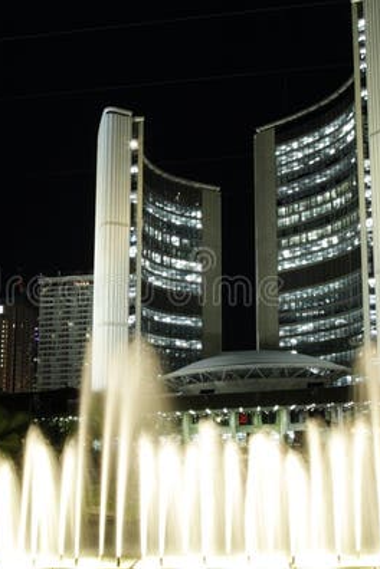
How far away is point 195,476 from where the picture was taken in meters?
42.7

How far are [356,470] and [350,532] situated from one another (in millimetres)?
5802

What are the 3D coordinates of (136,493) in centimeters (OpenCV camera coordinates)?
(-276, 1066, 4486)

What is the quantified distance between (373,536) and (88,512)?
47.7ft

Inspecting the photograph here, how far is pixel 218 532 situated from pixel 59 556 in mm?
8669

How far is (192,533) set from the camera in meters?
33.0

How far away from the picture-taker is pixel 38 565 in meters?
24.9

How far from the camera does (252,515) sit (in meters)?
33.2

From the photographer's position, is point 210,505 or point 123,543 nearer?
point 123,543

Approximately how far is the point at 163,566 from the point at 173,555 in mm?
3305

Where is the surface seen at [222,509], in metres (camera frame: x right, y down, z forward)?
(1.43, 10.15, 39.98)

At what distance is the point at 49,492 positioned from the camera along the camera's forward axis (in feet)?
123

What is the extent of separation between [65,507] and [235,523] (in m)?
6.98

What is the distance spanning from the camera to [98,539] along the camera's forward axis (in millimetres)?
32284

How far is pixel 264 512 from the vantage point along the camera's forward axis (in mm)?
35965

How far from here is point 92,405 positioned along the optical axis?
66.9 meters

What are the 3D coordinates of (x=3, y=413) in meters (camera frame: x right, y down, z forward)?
(-8.48, 5.89, 39.79)

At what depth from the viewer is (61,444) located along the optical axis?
168ft

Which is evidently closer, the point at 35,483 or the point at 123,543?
the point at 123,543

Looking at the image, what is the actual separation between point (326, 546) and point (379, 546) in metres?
1.82
